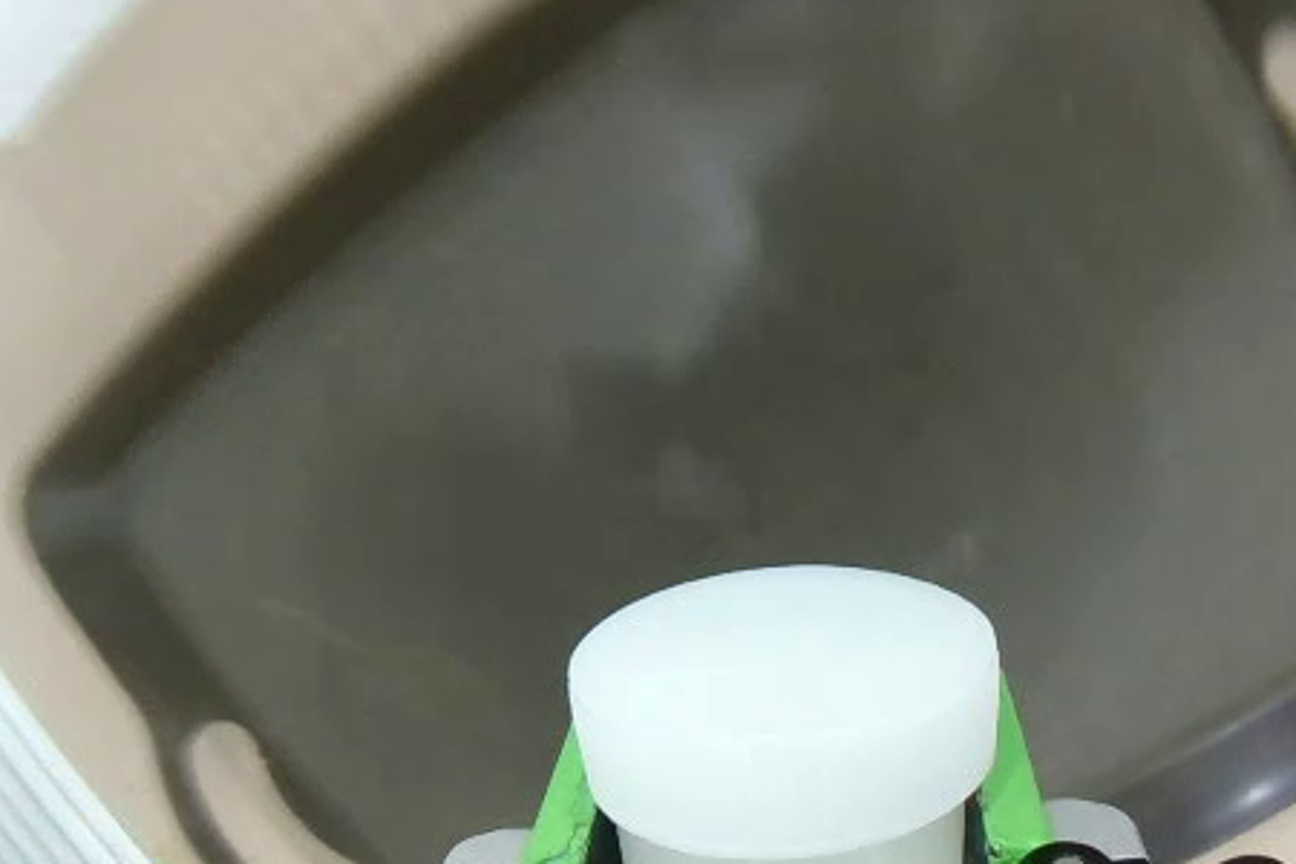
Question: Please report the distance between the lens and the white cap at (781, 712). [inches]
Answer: 4.3

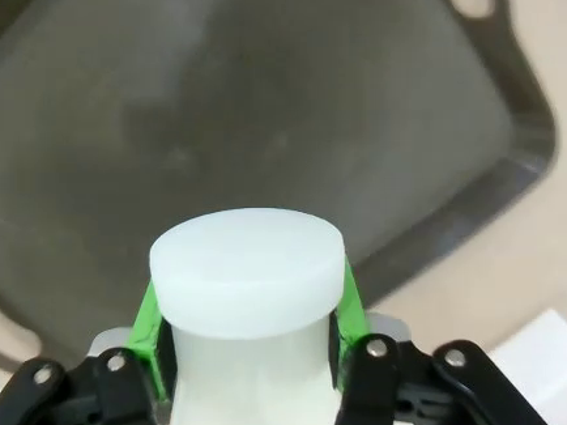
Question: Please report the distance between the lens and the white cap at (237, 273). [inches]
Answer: 4.3

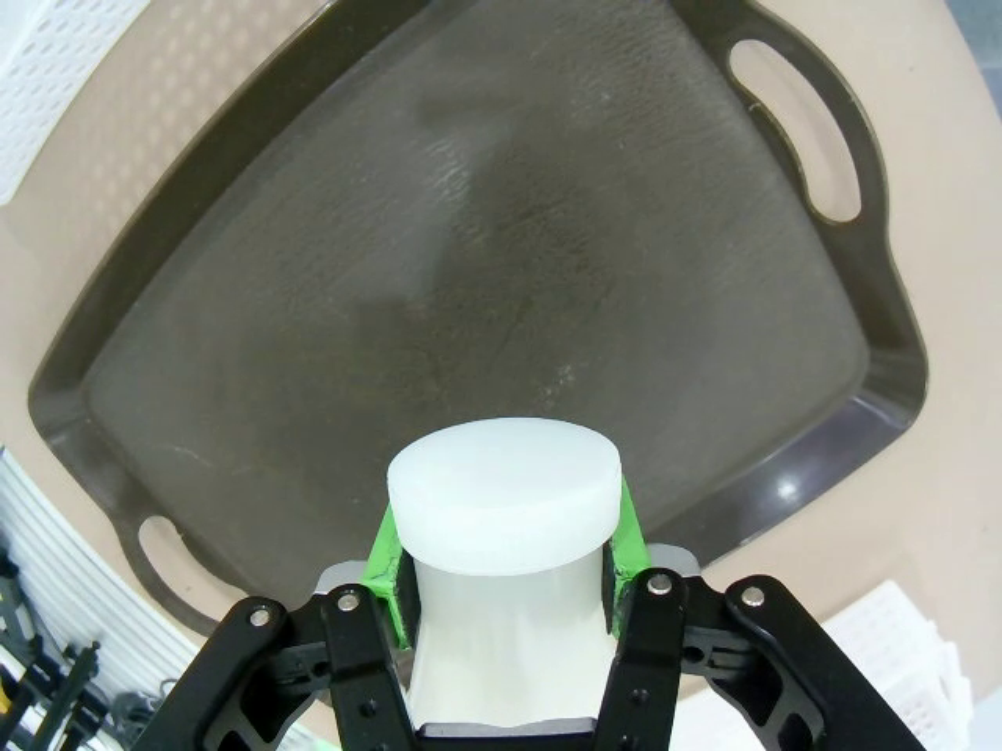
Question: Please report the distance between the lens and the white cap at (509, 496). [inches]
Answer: 4.3

